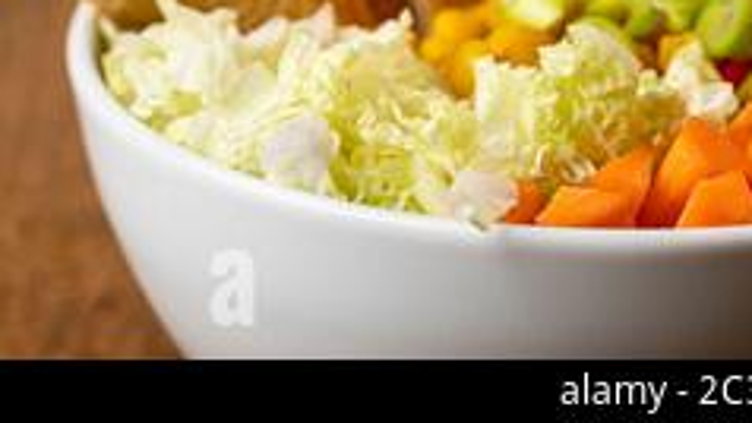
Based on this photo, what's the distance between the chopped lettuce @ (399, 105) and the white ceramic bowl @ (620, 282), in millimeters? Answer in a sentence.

Taking depth into account, the chopped lettuce @ (399, 105) and the white ceramic bowl @ (620, 282) are 46 mm apart.

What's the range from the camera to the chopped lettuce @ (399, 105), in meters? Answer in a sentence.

Looking through the camera, the chopped lettuce @ (399, 105) is about 0.608 m away.

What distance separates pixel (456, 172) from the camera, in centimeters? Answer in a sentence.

From where the picture was taken, pixel (456, 172) is about 59.2 cm away.

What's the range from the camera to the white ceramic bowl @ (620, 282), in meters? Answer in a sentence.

From the viewpoint of this photo, the white ceramic bowl @ (620, 282) is 0.584 m away.

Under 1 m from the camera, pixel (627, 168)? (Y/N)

Y

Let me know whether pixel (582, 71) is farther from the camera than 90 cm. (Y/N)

N

